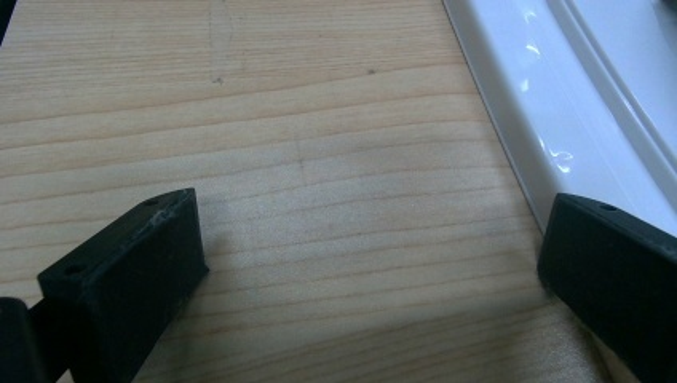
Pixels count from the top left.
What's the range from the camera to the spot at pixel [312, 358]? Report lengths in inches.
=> About 3.4 inches
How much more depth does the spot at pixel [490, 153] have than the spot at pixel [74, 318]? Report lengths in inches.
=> About 2.2 inches
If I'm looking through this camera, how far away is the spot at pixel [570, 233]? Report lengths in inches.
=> About 2.9 inches
